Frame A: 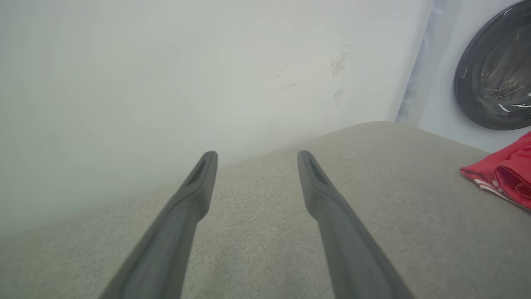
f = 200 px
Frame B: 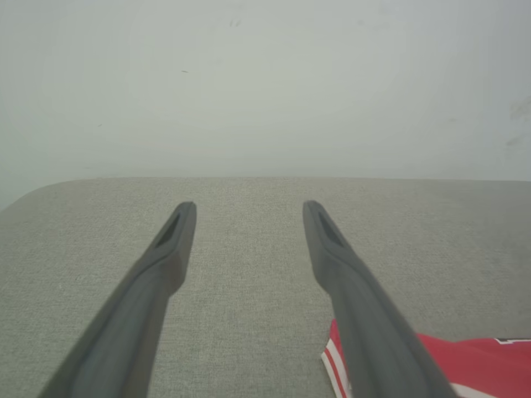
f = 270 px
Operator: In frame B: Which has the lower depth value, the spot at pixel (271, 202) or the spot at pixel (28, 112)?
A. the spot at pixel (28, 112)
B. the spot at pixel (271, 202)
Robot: B
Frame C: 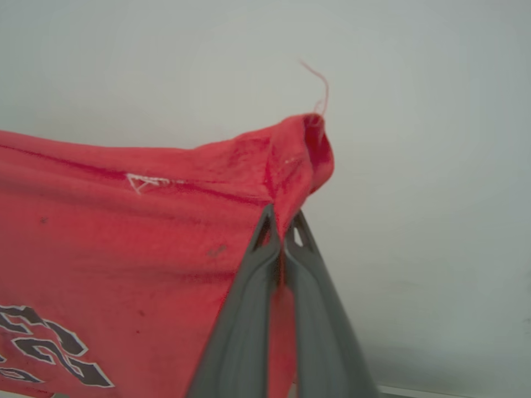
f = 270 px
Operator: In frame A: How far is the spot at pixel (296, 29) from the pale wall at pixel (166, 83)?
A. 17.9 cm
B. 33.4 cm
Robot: B
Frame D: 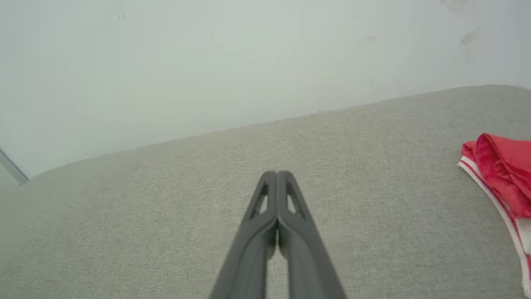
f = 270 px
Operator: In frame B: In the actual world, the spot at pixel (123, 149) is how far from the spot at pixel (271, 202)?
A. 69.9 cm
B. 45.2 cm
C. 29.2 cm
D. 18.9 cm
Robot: B
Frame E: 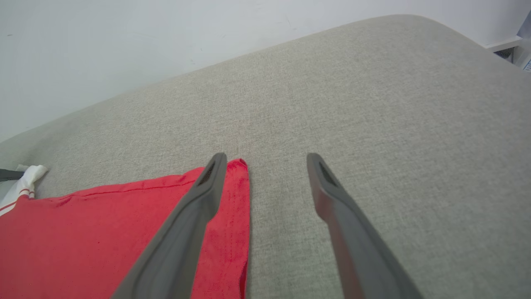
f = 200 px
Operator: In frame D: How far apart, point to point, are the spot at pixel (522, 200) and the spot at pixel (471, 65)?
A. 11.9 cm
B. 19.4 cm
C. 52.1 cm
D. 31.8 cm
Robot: C
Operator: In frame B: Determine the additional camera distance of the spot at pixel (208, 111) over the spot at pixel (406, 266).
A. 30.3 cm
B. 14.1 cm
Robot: A
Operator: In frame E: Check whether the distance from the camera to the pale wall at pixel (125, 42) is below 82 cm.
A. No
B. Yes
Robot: B
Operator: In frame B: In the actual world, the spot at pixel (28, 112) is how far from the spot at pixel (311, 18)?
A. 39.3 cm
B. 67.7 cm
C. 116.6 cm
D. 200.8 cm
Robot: B
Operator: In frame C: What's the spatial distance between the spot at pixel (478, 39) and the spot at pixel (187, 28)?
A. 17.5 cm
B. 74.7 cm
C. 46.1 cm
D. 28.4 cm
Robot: D
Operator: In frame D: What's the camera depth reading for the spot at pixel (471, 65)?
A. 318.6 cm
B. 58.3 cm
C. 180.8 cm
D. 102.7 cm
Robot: B
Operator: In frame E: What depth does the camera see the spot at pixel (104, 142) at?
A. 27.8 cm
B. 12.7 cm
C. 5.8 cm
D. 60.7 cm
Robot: A
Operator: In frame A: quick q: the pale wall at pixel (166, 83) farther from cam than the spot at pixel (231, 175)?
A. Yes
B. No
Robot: A
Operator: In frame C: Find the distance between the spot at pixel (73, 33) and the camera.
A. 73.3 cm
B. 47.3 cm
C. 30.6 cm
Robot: C
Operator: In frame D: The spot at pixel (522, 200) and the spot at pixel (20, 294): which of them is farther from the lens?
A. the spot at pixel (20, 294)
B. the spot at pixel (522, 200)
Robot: A
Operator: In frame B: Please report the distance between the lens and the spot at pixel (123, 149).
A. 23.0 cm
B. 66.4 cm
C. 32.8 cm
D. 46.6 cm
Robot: B
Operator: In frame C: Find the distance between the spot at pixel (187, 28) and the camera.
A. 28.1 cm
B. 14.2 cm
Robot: A
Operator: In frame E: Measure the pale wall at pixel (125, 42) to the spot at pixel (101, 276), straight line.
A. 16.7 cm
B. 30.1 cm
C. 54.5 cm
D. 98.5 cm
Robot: C
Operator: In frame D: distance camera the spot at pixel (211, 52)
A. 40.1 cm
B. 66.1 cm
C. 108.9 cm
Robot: B
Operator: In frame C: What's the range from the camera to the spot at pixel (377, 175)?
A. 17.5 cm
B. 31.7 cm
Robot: B
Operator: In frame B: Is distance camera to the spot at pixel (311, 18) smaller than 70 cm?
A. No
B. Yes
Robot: B
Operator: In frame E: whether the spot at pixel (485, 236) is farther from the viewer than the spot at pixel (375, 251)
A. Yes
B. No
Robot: A
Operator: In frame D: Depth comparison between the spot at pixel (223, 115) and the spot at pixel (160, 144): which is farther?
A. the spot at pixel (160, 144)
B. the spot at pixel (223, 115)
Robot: B
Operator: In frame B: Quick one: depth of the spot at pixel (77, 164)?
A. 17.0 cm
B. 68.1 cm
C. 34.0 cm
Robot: B
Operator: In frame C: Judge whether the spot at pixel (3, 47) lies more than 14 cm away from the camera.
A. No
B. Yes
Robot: B
